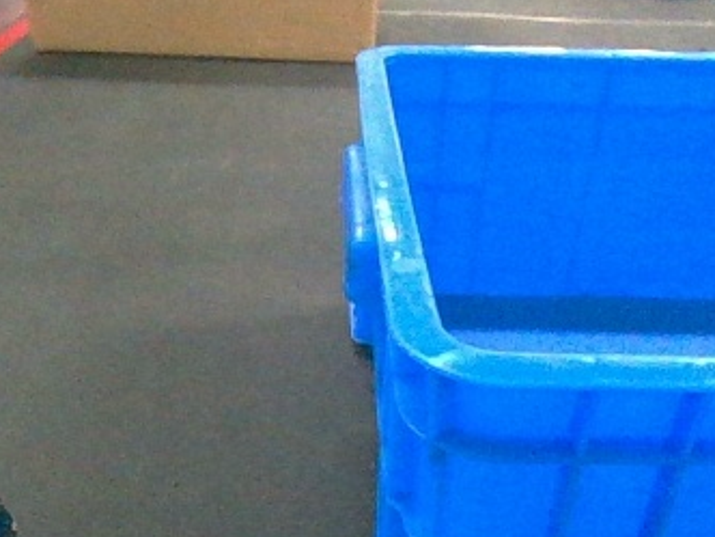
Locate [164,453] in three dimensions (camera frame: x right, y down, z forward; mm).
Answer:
(-99, 96, 443)

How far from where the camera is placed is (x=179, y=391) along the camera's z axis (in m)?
0.495

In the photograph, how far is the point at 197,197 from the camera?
761 millimetres

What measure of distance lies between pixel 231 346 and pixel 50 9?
789 millimetres

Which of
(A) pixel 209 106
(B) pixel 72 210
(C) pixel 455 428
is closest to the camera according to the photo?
(C) pixel 455 428

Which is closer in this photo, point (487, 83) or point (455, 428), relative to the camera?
point (455, 428)

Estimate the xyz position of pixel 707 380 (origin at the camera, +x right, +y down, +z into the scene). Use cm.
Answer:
(8.9, 2.9, 22.7)

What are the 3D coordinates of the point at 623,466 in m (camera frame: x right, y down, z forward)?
(0.075, 0.056, 0.248)

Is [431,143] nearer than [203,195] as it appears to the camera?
Yes

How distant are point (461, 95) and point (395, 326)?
303mm

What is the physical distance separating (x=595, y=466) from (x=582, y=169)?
0.328m

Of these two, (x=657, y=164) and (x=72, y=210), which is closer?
(x=657, y=164)

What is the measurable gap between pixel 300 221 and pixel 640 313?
0.282 metres

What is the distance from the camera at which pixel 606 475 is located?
0.819 feet

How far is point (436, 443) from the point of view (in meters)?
0.245

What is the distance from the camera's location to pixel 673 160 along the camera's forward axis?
0.547 meters

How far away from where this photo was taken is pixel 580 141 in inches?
21.21

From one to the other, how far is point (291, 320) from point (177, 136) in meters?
0.396

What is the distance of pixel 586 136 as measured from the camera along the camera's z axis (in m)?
0.538

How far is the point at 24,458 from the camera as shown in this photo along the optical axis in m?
0.435

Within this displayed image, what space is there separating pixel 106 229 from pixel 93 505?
0.333 metres

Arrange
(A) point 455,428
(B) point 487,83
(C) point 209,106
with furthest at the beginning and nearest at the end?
(C) point 209,106
(B) point 487,83
(A) point 455,428

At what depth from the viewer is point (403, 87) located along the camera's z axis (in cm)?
51.7
